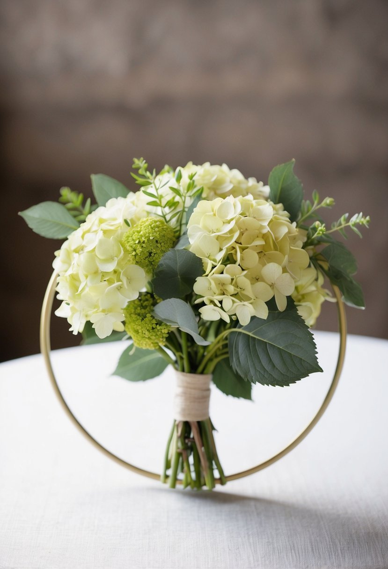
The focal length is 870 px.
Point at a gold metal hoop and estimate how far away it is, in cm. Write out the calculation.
Pixel: (156, 476)
Edges: (49, 374), (327, 403)
Span in pixels = sqrt((327 - 49)^2 + (403 - 374)^2) = 280 px
Physical span ≈ 30.6 cm
Depth = focal length * physical span / span in pixels = 870 * 30.6 / 280 = 95.1 cm
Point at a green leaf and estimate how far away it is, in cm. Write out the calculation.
Pixel: (274, 349)
Edges: (229, 352), (316, 348)
Span in pixels = sqrt((316 - 229)^2 + (352 - 348)^2) = 87 px
Physical span ≈ 8.4 cm
Depth = focal length * physical span / span in pixels = 870 * 8.4 / 87 = 84.0 cm
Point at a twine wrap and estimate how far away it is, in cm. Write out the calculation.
Pixel: (192, 397)
Edges: (189, 420), (194, 373)
Span in pixels = sqrt((194 - 189)^2 + (420 - 373)^2) = 47 px
Physical span ≈ 5.3 cm
Depth = focal length * physical span / span in pixels = 870 * 5.3 / 47 = 98.1 cm
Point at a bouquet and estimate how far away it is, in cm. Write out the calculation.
Pixel: (200, 286)
Edges: (23, 212), (311, 331)
Span in pixels = sqrt((311 - 23)^2 + (331 - 212)^2) = 312 px
Physical span ≈ 31.2 cm
Depth = focal length * physical span / span in pixels = 870 * 31.2 / 312 = 87.0 cm
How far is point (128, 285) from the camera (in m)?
0.85
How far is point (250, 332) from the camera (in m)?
0.86
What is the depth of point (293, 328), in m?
0.84
